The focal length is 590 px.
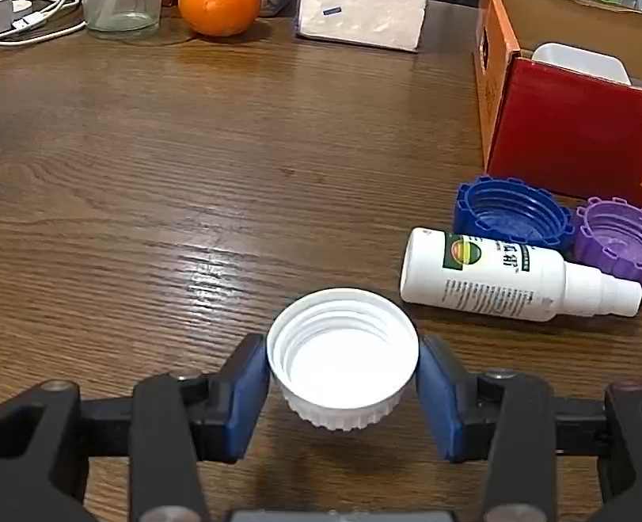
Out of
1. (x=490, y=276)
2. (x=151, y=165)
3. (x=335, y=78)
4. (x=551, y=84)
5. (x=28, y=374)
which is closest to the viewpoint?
(x=28, y=374)

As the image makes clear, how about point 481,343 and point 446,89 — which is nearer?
point 481,343

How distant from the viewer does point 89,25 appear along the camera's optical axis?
1.351 feet

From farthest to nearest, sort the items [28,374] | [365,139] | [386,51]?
1. [386,51]
2. [365,139]
3. [28,374]

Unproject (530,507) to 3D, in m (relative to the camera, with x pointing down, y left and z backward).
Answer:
(0.030, -0.025, -0.064)

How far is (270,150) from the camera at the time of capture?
0.309m

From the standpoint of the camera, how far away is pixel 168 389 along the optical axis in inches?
3.95

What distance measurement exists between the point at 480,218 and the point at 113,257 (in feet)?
0.526

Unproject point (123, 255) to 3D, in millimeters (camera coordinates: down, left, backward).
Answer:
(-1, 81, -235)

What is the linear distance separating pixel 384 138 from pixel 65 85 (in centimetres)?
21.1

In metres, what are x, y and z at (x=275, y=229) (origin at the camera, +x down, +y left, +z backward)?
(-0.014, 0.020, -0.257)

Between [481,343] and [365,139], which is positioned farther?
[365,139]

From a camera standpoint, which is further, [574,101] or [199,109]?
[199,109]

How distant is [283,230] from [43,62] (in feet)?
0.835

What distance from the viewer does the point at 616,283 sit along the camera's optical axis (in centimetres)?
21.3

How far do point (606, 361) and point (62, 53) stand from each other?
1.330 feet

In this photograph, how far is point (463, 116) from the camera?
36.4 cm

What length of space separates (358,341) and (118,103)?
0.829ft

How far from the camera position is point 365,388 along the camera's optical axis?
147 mm

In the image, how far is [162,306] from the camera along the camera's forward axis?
0.708 feet

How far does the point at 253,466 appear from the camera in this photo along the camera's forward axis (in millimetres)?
169

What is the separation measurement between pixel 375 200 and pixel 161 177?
10.5 centimetres

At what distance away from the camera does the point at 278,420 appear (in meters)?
0.183
